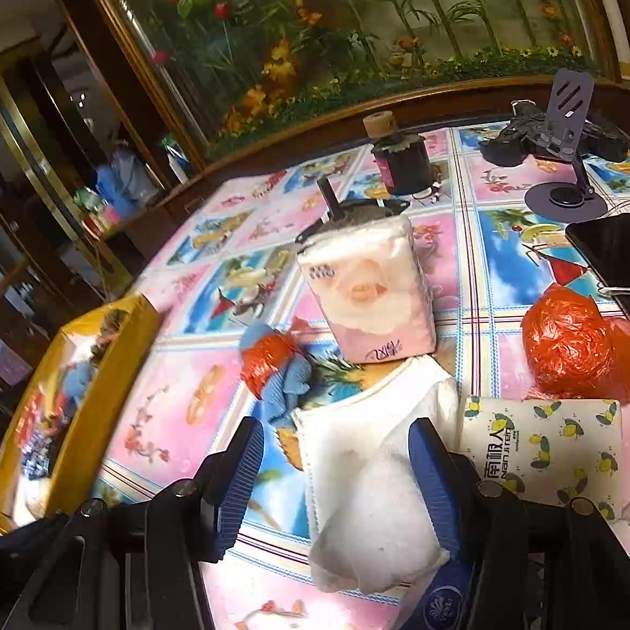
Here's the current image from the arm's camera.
Input: Is the pink tissue pack narrow enough for fingers limited to a 38 mm opening?
(A) Yes
(B) No
Output: B
Input: which direction does the pink tissue pack need to be dragged to reach the orange plastic bag near <579, 353>, right or left?
(A) left
(B) right
Output: B
